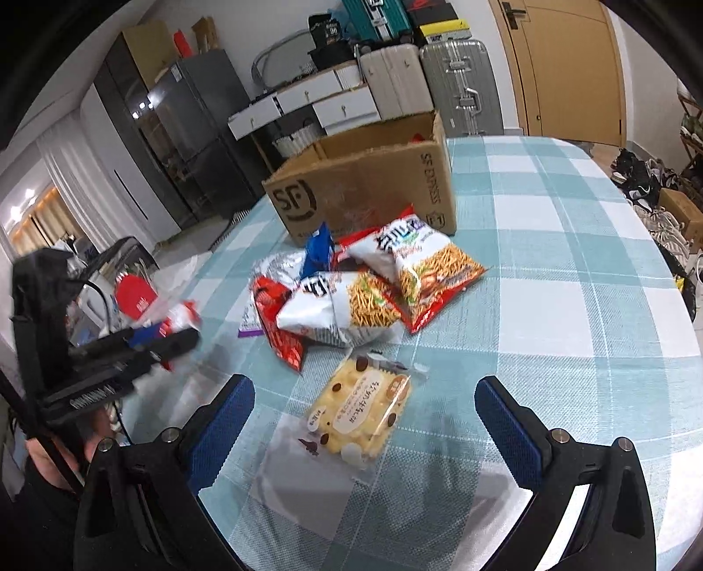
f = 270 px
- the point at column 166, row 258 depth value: 244.9 centimeters
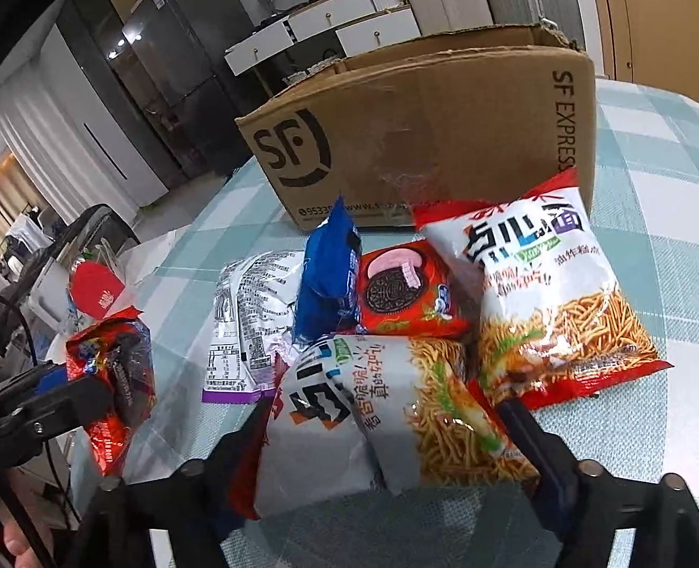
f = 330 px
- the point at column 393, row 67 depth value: 13.5 centimeters
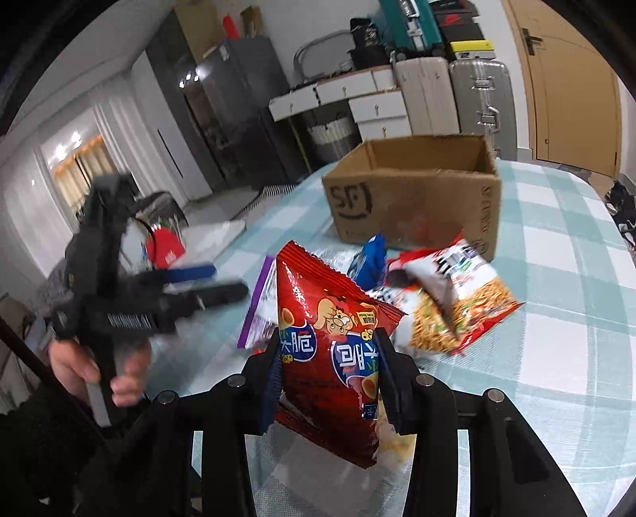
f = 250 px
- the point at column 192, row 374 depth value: 27.0 centimeters
